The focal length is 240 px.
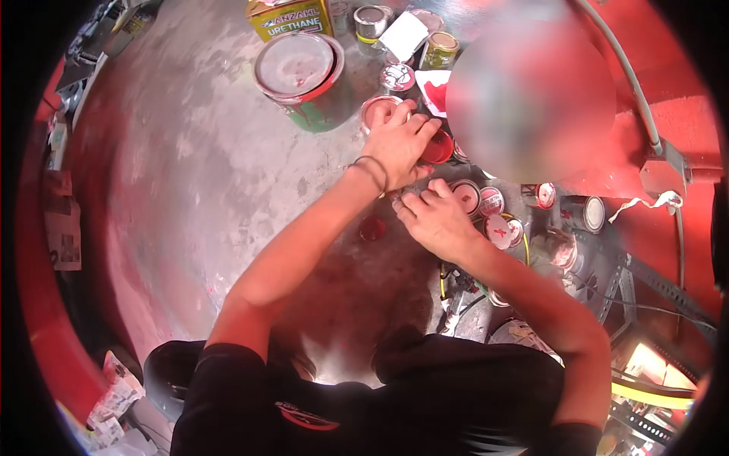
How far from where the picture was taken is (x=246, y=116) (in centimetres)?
51.2

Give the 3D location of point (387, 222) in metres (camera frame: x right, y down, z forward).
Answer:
(0.024, -0.034, 0.549)

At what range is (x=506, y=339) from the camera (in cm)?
52.5

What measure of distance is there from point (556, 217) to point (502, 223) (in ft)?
0.974

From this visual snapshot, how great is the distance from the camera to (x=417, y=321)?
588mm

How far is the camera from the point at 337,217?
0.976ft

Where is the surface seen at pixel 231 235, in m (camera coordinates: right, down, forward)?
(-0.407, -0.003, 0.561)

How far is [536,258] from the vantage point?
22.71 inches

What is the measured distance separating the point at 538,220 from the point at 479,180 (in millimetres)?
232

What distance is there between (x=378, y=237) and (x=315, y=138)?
289mm

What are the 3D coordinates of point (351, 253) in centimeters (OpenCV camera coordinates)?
(-6.4, 4.0, 56.5)

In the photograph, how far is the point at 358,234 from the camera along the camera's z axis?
21.73 inches

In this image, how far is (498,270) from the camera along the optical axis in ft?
0.942

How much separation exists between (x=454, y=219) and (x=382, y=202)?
246mm

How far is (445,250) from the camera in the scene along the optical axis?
0.333 meters

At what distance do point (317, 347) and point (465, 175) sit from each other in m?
0.614

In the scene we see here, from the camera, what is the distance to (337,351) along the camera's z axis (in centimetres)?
60.9

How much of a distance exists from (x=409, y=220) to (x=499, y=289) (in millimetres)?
169
